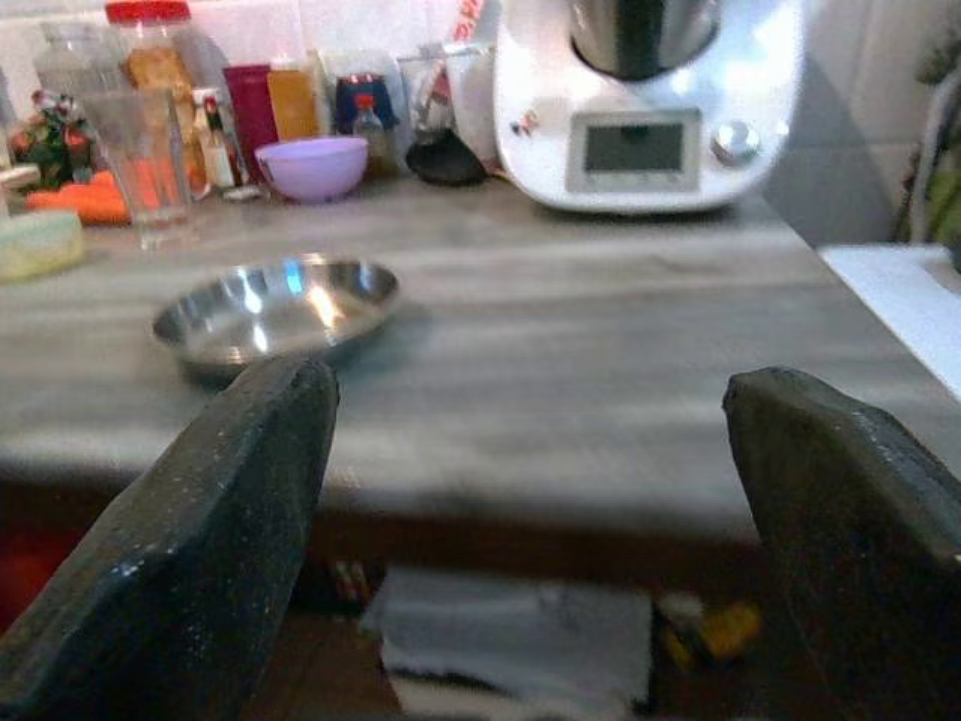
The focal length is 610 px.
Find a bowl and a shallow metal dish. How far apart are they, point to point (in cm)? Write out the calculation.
Bowl: at (319, 168), depth ≈ 72.0 cm
Shallow metal dish: at (308, 301), depth ≈ 42.1 cm
Offset across the image ≈ 19.5 cm
Depth offset = 72.0 - 42.1 = 29.9 cm
Straight-line distance = √(offset across the image² + depth offset²) = √(19.5² + 29.9²) = 35.7 cm
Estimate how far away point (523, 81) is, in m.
0.626
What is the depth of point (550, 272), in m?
0.481
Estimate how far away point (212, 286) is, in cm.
41.0
